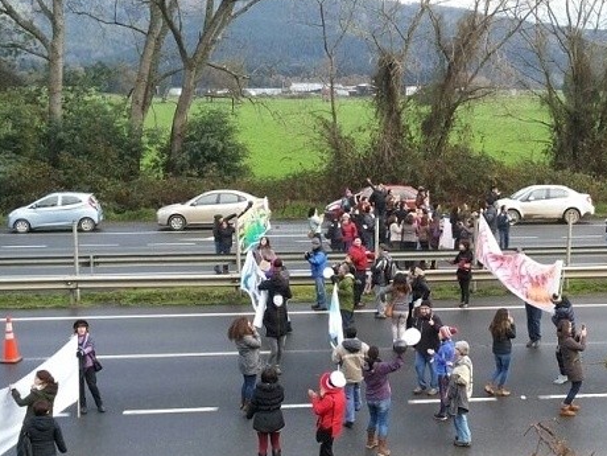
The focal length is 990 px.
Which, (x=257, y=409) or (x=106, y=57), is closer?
(x=257, y=409)

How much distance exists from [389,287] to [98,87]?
2795 centimetres

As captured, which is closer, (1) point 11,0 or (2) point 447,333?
(2) point 447,333

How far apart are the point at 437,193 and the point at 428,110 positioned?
171 inches

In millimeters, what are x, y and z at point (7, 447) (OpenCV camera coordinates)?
(-3247, 2415, 11079)

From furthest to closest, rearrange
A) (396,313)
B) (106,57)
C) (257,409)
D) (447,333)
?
1. (106,57)
2. (396,313)
3. (447,333)
4. (257,409)

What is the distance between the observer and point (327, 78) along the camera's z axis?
40.3 meters

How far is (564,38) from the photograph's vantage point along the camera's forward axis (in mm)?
42116

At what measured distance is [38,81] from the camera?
4435cm

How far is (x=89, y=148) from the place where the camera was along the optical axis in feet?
127

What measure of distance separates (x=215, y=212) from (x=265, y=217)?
994 centimetres

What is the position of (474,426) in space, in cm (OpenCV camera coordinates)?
(225, 261, 1277)

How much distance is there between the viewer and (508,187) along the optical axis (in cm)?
3824

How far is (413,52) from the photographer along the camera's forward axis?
3994 centimetres

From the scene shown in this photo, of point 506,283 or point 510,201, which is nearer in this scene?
point 506,283

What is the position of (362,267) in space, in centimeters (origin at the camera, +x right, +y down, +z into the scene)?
(113, 76, 1901)

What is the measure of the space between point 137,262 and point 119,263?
441 mm

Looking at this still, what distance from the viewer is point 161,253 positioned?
2572 centimetres

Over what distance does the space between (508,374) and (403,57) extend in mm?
26369

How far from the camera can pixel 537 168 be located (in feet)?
130

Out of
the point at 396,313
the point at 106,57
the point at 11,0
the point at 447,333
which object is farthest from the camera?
the point at 106,57

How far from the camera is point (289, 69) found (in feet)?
143

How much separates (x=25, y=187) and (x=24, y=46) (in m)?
8.03
